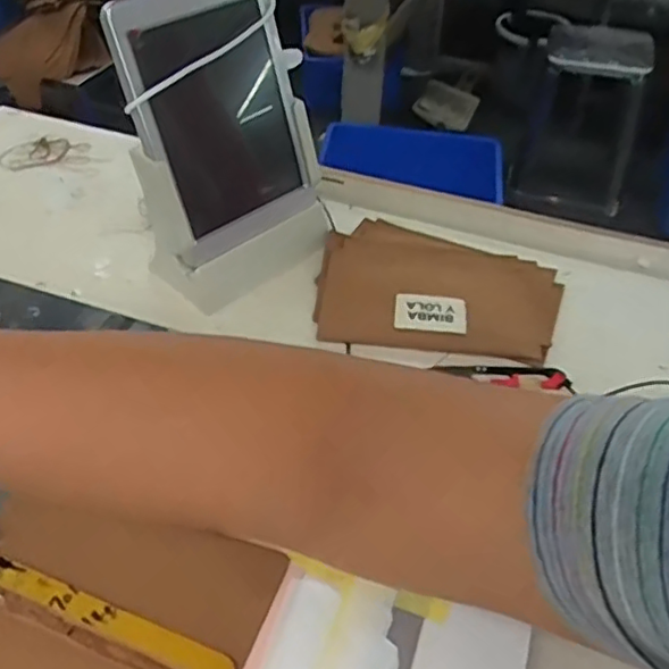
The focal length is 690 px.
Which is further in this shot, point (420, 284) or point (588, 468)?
point (420, 284)

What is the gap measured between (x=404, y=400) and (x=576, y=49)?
91.50 inches

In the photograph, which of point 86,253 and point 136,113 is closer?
point 136,113

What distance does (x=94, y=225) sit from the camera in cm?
69.0

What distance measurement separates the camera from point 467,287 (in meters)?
0.61

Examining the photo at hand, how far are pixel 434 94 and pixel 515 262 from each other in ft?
6.16

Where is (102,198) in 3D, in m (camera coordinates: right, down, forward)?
(-0.247, -0.145, 0.724)

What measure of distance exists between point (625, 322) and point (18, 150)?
0.66 metres

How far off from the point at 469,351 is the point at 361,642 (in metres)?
0.26

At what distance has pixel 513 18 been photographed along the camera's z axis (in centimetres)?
248.0

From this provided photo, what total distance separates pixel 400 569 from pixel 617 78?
2.02 m

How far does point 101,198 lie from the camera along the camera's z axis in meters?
0.72

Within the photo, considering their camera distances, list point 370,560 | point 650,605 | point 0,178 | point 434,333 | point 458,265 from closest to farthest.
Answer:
point 650,605
point 370,560
point 434,333
point 458,265
point 0,178

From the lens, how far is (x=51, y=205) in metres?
0.71

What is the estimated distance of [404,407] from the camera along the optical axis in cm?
27.9

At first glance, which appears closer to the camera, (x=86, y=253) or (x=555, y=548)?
(x=555, y=548)

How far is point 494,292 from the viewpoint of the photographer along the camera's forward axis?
24.04 inches

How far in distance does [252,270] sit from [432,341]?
0.17m

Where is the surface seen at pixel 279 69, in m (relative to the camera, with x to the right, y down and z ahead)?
(-0.047, -0.228, 0.586)

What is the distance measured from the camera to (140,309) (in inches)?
23.50

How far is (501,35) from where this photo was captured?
263.4cm

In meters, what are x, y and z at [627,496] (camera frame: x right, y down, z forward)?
(0.087, 0.048, 0.214)

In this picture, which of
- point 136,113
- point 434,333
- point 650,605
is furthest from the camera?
point 434,333
